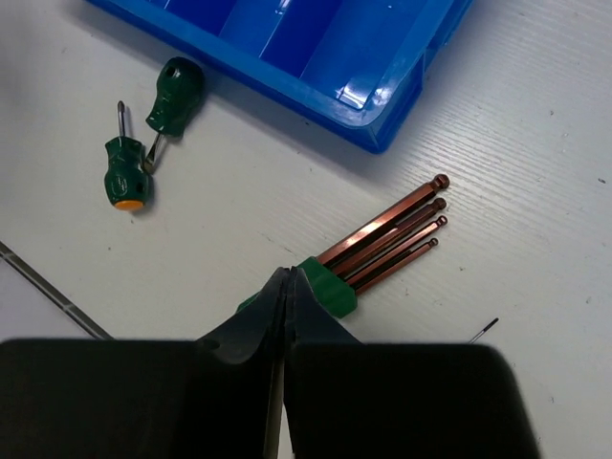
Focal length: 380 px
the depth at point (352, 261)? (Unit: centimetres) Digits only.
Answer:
26.0
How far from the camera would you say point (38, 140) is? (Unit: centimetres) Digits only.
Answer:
36.8
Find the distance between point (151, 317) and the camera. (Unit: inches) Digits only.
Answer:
12.8
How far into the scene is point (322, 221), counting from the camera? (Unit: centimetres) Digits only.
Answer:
27.9
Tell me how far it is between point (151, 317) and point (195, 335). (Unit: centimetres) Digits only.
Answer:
4.6
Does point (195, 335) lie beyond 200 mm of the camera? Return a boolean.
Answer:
true
